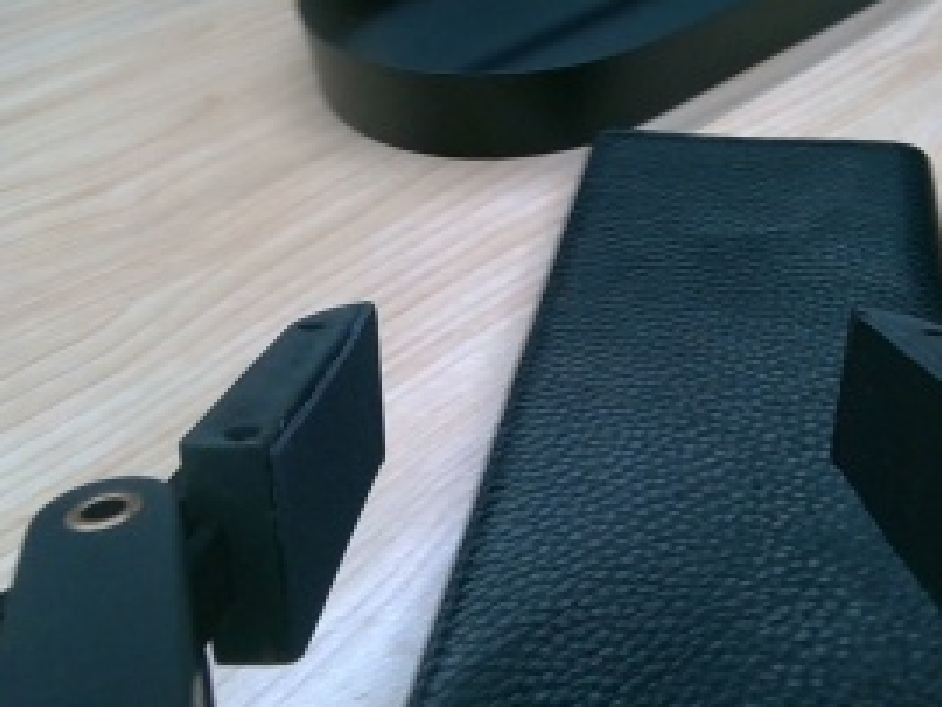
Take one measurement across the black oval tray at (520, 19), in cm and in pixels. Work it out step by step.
Physical size: about 19.7 cm
Edges: (306, 26), (824, 26)
Size in pixels = 824 - 306 = 518 px
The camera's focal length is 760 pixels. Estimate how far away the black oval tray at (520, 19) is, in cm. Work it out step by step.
Depth = focal length * physical size / size in pixels = 760 * 19.7 / 518 = 28.9 cm
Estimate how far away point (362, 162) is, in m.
0.254
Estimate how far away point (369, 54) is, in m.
0.304
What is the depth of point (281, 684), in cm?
13.9
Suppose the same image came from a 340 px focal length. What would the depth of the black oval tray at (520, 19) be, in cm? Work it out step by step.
Depth = focal length * physical size / size in pixels = 340 * 19.7 / 518 = 12.9 cm
